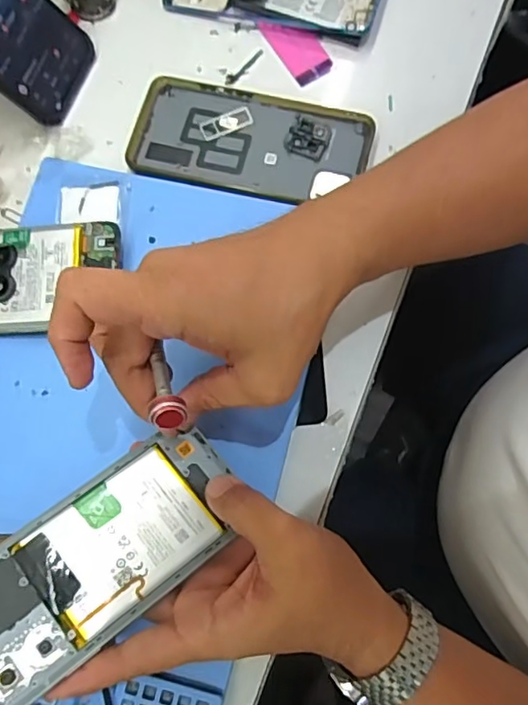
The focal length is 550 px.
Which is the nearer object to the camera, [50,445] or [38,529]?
[38,529]

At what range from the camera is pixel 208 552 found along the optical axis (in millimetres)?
282

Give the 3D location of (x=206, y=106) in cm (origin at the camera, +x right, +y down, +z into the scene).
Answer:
(-4.0, -17.1, 43.4)

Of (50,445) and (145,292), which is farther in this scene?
(50,445)

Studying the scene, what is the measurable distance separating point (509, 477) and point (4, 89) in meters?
0.44

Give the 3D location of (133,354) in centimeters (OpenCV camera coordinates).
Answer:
(-6.4, 0.6, 27.9)

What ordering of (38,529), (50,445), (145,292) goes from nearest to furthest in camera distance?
(145,292) < (38,529) < (50,445)

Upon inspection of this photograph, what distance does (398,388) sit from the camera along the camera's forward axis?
2.145ft

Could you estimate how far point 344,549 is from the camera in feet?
0.88

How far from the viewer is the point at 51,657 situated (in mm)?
256

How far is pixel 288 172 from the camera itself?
0.41m

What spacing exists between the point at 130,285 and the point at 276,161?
207 millimetres

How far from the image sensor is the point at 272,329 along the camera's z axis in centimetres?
26.0

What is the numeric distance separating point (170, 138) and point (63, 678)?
0.36 meters

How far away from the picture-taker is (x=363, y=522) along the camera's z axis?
525 mm

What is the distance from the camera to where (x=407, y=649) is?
0.26 metres

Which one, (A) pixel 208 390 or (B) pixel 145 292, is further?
(A) pixel 208 390

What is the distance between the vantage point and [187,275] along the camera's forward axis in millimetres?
250

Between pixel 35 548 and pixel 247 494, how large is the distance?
4.52 inches

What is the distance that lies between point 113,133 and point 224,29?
4.64 inches

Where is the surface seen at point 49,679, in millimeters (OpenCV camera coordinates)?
(-104, 162, 251)

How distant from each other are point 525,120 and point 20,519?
0.37 meters

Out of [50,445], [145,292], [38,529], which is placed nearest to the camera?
[145,292]
